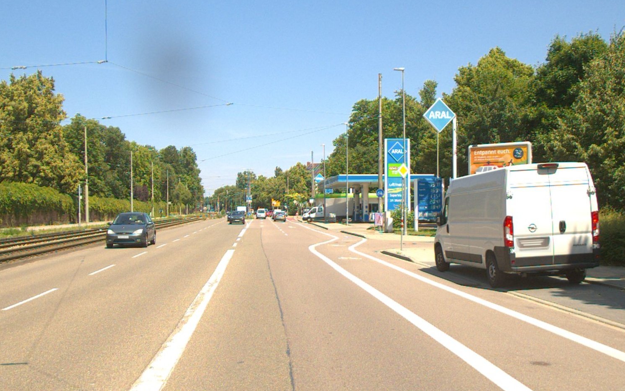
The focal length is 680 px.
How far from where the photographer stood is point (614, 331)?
29.2 ft

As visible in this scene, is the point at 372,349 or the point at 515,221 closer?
the point at 372,349

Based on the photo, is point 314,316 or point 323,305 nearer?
point 314,316

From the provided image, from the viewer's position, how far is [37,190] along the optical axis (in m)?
59.9

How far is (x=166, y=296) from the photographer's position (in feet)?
39.6

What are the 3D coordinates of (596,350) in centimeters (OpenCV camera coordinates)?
(319, 165, 764)

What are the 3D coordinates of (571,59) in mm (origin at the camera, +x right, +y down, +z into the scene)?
(15635, -7811, 41455)

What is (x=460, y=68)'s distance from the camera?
69.5m

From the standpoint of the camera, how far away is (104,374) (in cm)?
627

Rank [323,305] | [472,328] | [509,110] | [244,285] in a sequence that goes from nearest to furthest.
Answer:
1. [472,328]
2. [323,305]
3. [244,285]
4. [509,110]

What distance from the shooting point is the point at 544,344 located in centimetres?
791

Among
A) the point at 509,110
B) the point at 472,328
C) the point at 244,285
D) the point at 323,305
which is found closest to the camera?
the point at 472,328

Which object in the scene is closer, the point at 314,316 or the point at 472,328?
the point at 472,328

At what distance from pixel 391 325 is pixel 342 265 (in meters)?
10.1

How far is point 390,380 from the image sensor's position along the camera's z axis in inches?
243

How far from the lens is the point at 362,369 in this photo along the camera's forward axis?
6.52 meters

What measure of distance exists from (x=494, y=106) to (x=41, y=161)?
157ft

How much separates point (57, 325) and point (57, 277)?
24.5 ft

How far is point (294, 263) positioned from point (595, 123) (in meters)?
16.0

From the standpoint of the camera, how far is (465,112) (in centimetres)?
4729

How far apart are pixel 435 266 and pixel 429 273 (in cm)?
224

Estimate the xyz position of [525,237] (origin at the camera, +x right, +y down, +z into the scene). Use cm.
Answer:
(437, 82, 1399)

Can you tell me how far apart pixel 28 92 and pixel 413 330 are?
69197mm
